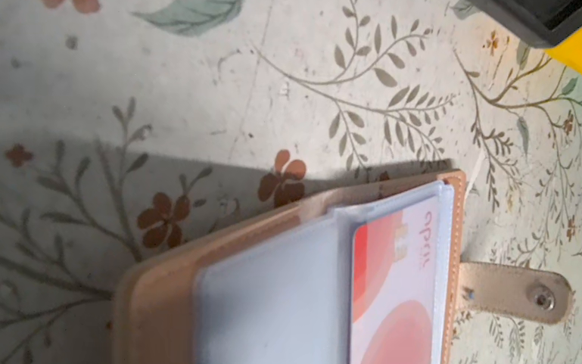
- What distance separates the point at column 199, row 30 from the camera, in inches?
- 4.6 inches
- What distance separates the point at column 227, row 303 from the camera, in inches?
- 4.4 inches
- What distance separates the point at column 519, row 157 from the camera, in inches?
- 9.9 inches
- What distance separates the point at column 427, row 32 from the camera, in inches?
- 7.0 inches
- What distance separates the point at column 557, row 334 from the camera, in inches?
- 13.3 inches
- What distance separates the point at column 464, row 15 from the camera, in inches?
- 7.7 inches
